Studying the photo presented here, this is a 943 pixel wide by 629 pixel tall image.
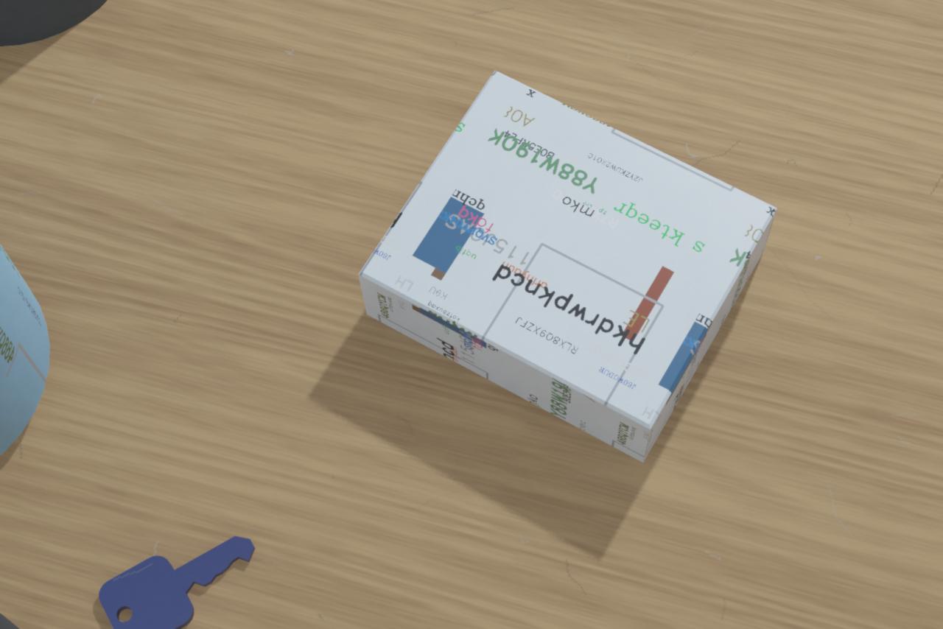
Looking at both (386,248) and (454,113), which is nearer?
(386,248)

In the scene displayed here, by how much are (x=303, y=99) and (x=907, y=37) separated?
17.6cm

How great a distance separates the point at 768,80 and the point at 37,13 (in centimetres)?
21.2

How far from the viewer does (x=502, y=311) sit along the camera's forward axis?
42.6 cm

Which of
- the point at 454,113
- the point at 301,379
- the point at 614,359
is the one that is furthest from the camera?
the point at 454,113

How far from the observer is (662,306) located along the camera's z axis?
42.5 cm

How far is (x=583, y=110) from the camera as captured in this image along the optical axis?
48.0cm

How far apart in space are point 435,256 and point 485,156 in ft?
0.105

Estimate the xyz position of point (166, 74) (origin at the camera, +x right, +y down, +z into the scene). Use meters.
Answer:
(-0.089, -0.070, 0.489)

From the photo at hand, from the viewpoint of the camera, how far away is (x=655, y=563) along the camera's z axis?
42.7cm

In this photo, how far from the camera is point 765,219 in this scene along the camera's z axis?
1.424 ft

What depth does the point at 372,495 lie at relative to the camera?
1.431 ft

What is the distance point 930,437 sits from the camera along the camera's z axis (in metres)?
0.438

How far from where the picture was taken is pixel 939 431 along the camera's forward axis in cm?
43.9

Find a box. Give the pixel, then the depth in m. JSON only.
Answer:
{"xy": [566, 263], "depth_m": 0.431}

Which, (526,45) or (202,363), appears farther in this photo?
(526,45)

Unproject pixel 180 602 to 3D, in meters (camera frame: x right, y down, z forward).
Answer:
(-0.074, 0.073, 0.423)

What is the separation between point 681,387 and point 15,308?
0.557 ft
